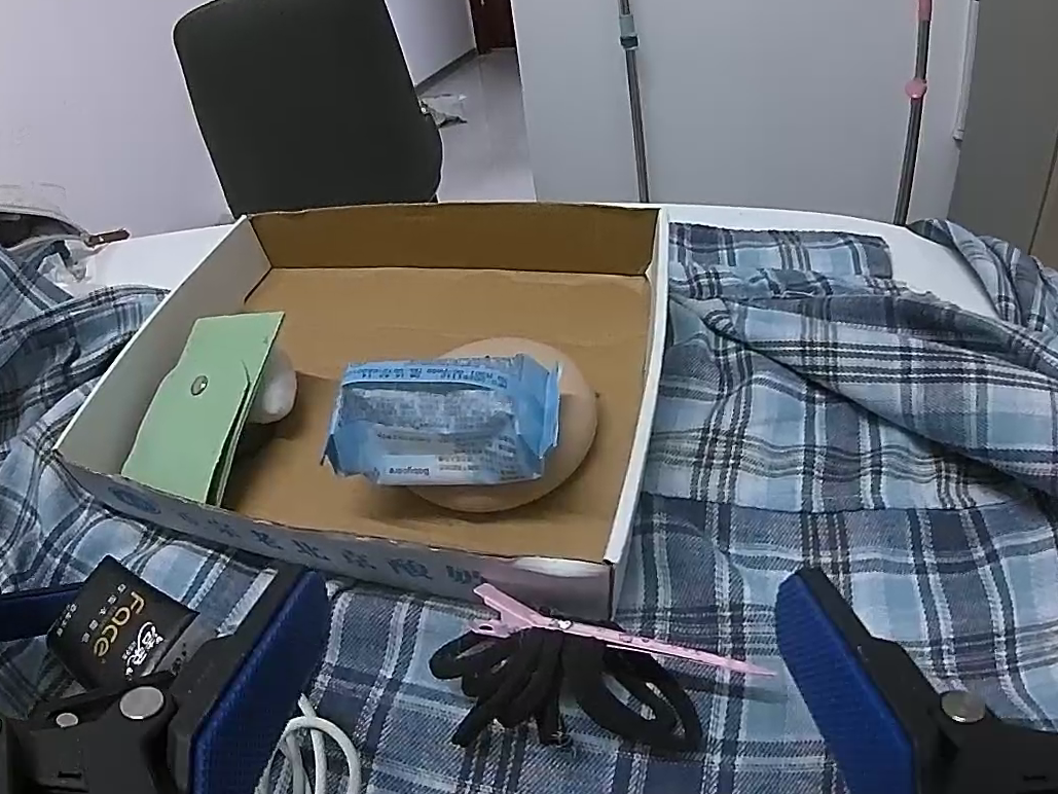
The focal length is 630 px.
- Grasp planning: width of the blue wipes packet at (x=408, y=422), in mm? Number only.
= 42
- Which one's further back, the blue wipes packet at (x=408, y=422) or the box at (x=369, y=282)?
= box
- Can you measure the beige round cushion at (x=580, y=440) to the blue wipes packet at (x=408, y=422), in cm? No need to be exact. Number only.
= 6
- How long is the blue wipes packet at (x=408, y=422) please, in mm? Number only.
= 74
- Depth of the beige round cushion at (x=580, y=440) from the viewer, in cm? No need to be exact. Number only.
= 23
